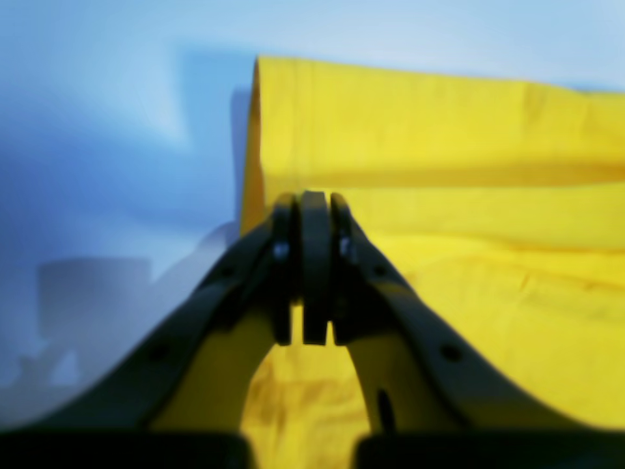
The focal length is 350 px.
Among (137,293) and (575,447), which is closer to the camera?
(575,447)

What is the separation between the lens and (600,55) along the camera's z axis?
0.175m

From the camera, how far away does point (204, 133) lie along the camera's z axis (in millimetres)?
161

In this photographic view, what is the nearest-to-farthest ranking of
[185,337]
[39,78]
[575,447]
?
1. [575,447]
2. [185,337]
3. [39,78]

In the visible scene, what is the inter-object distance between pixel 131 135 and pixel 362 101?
0.347 ft

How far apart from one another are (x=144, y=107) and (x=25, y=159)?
5.7 cm

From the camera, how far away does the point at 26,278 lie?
162mm

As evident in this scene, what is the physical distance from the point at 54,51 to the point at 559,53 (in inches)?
9.14

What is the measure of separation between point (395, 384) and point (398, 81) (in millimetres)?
142

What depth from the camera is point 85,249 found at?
0.163 metres

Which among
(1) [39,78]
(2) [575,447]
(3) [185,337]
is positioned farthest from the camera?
(1) [39,78]

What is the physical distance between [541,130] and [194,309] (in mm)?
191

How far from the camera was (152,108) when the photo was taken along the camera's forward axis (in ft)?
0.511

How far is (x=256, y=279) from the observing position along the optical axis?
0.281ft

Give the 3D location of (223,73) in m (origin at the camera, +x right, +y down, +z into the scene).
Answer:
(-0.040, -0.072, 0.159)

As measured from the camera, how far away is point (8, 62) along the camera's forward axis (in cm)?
14.8

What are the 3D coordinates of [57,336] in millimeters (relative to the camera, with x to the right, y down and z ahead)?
(-123, 49, 167)

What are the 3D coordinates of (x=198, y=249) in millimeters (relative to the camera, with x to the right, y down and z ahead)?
(-55, 7, 168)

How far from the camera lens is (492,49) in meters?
0.169

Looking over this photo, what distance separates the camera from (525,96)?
176 mm

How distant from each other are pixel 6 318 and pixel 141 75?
0.130 meters

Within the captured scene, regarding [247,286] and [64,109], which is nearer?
[247,286]

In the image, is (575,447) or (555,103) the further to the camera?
(555,103)
